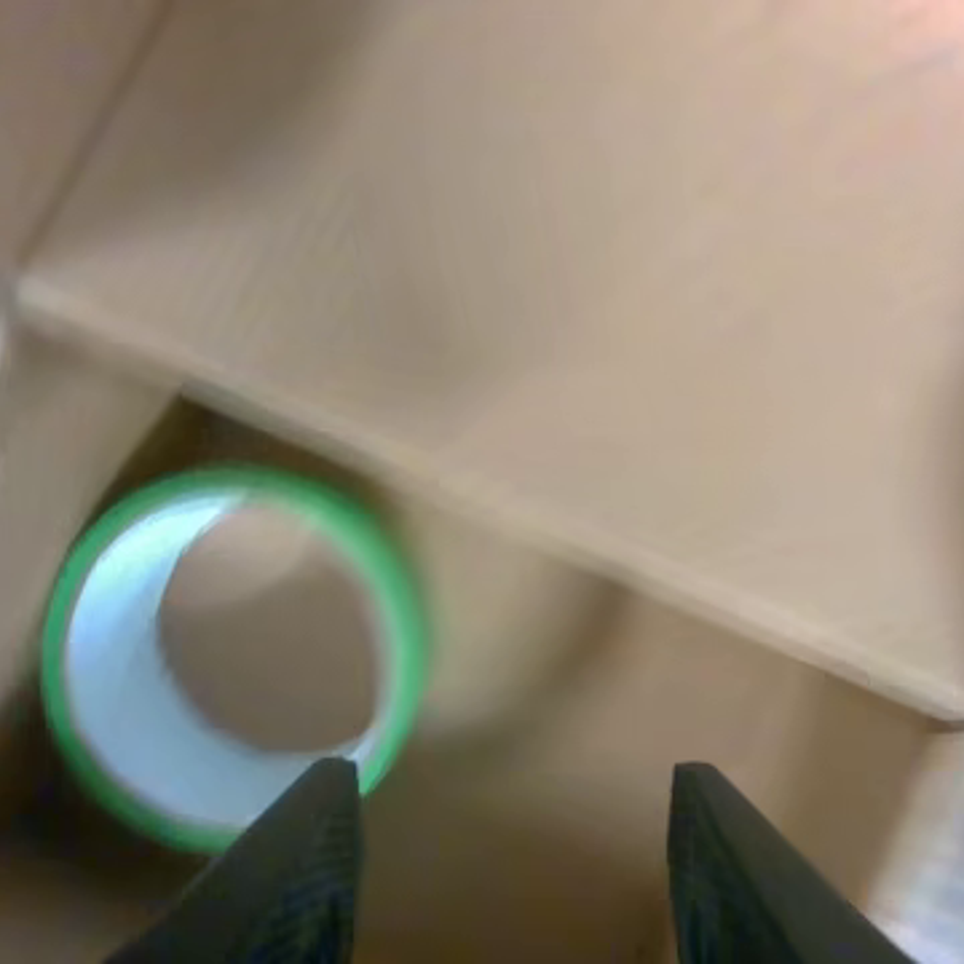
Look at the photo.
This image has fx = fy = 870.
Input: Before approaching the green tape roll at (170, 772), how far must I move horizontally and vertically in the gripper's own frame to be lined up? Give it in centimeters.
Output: left by 8.8 cm / down by 8.6 cm
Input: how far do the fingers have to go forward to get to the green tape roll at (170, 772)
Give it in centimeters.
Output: about 9.5 cm
